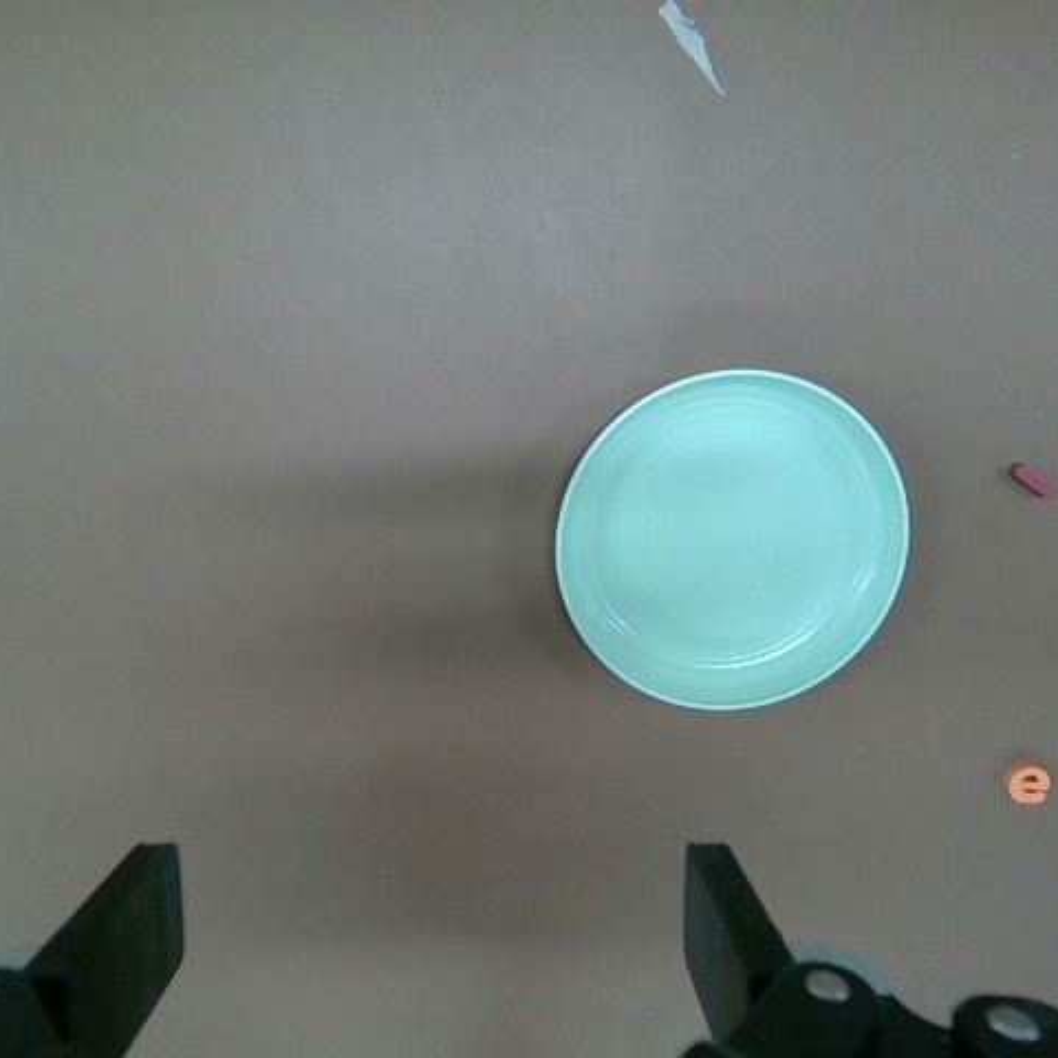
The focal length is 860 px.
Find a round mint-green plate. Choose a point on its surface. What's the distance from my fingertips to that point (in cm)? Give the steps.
Where the fingertips would meet: at (435, 861), depth ≈ 16.4 cm
Round mint-green plate: at (735, 523), depth ≈ 49.4 cm
Ahead = object depth - fingertip depth = 49.4 - 16.4 = 33.0 cm
Right of the fingertips ≈ 15.2 cm
Down from the fingertips ≈ -7.1 cm
Straight-line distance = √(ahead² + right² + down²) = √(33.0² + 15.2² + (-7.1)²) = 37.0 cm
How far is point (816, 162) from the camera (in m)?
0.452
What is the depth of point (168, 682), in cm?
53.3
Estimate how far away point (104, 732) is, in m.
0.542
